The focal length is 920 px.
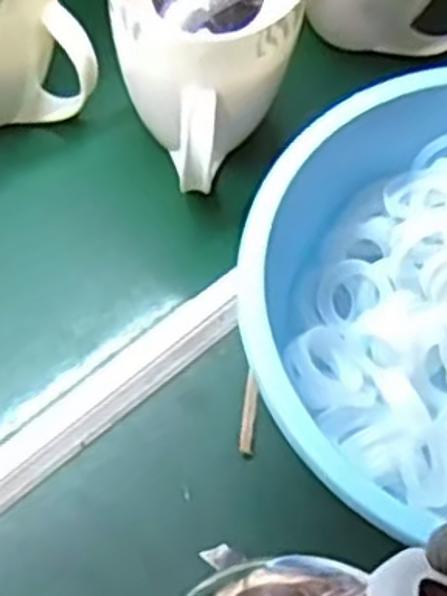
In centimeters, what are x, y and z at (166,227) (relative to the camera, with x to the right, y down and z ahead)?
(-4.9, -6.0, 79.6)

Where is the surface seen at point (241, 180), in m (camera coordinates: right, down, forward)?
(0.015, -0.102, 0.819)

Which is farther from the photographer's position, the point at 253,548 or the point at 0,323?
the point at 0,323

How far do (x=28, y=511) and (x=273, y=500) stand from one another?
0.594 feet

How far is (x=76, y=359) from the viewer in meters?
0.734

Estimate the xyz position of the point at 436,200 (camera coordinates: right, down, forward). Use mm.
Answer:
(164, -74, 732)

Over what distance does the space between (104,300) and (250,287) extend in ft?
0.659

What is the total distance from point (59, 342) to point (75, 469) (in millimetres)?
117

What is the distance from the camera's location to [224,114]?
28.92 inches

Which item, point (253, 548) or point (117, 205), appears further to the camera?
point (117, 205)

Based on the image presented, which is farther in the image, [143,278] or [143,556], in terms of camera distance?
[143,278]

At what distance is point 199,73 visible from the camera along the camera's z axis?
27.16 inches

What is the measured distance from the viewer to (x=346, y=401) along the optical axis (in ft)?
2.269

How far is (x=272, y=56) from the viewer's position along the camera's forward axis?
0.691 m

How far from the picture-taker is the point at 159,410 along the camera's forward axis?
2.326 feet

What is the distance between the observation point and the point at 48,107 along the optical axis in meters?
0.827

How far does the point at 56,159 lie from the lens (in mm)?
828

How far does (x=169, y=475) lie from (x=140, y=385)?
8.0cm

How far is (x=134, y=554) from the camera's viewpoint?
0.648 metres

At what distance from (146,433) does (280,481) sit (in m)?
0.107

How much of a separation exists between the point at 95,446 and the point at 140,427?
3.8 centimetres
